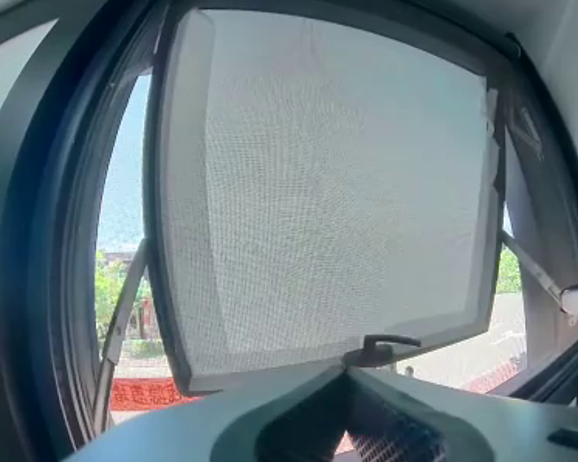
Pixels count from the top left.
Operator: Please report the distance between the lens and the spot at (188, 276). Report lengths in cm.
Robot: The distance from the camera to the spot at (188, 276) is 42.3 cm.
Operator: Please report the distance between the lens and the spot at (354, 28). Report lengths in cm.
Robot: The distance from the camera to the spot at (354, 28) is 41.8 cm.
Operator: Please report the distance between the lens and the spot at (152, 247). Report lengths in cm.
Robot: The distance from the camera to the spot at (152, 247) is 38.3 cm.
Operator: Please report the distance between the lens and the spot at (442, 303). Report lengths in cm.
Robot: The distance from the camera to the spot at (442, 303) is 49.3 cm.
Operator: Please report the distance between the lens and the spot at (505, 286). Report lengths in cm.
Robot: The distance from the camera to the spot at (505, 286) is 46.6 cm.
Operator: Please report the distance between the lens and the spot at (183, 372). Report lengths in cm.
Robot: The distance from the camera to the spot at (183, 372) is 41.7 cm.
